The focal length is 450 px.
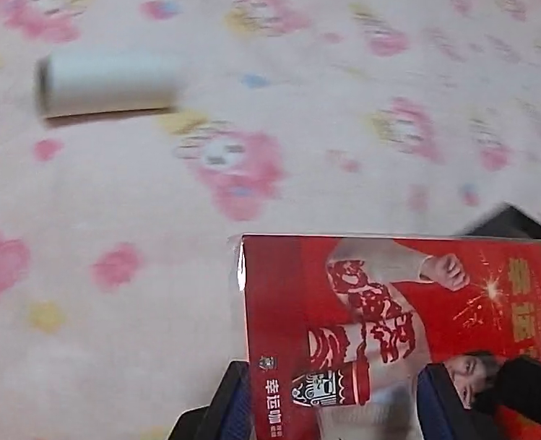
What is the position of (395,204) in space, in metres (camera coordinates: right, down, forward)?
(0.104, -0.014, 0.362)

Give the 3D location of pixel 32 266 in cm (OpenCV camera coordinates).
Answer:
(-13.1, 2.2, 21.7)

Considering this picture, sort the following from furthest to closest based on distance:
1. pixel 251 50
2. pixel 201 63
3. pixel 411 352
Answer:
1. pixel 251 50
2. pixel 201 63
3. pixel 411 352

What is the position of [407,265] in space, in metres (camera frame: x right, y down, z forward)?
(0.043, 0.014, 0.134)

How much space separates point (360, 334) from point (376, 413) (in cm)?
2.4

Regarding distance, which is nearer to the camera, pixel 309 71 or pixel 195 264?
pixel 195 264

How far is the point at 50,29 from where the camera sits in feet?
0.972

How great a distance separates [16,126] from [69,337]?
14.0 centimetres

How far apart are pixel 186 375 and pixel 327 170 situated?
0.194m

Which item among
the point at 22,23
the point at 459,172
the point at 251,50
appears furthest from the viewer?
the point at 459,172

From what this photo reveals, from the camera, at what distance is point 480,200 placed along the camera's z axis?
0.439 m

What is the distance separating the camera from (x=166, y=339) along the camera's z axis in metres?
0.232

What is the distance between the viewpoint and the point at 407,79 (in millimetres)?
476

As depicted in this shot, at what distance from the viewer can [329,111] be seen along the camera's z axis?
0.386 metres

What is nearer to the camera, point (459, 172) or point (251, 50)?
point (251, 50)

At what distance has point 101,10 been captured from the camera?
1.085 ft

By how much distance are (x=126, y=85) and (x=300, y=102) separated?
0.516 ft

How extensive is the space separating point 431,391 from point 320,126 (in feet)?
0.982

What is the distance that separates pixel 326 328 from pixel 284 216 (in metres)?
0.188

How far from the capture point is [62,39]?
29.8cm

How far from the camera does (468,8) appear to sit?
0.738 meters

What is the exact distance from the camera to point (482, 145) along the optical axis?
0.491 meters

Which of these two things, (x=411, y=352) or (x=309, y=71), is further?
(x=309, y=71)
